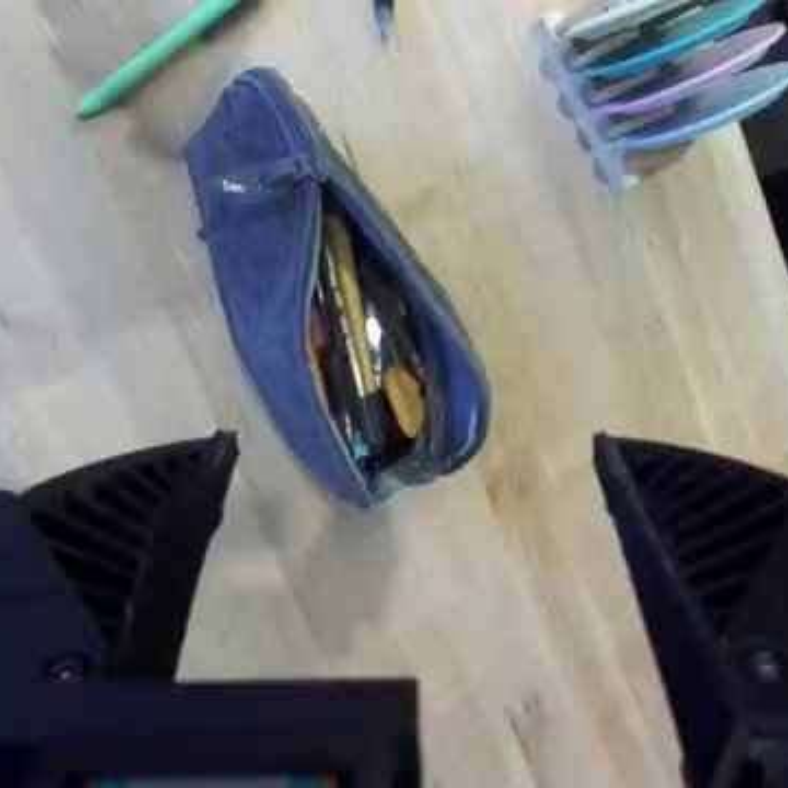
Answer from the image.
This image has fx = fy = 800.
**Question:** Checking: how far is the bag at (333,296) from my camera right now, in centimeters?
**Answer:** approximately 43 cm

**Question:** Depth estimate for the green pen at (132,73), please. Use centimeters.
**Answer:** approximately 42 cm

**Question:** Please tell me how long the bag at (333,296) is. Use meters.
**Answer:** approximately 0.23 m

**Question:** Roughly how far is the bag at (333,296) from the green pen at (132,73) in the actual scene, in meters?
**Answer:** approximately 0.16 m

